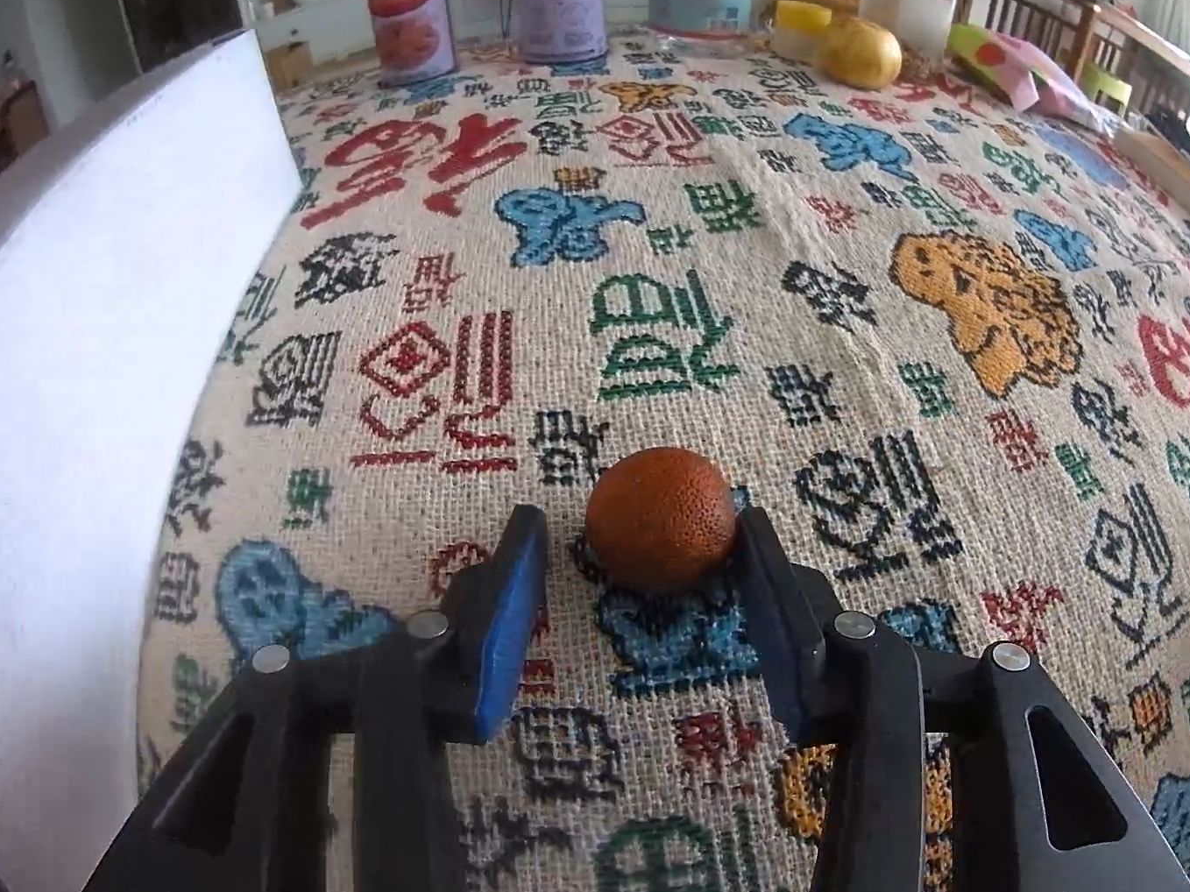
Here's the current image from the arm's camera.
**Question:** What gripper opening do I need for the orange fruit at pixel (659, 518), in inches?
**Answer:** 1.2

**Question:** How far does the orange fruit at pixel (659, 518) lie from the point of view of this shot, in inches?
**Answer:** 4.1

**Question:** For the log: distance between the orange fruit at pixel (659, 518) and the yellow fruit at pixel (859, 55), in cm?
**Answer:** 36.2

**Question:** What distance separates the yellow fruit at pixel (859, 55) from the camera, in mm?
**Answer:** 307

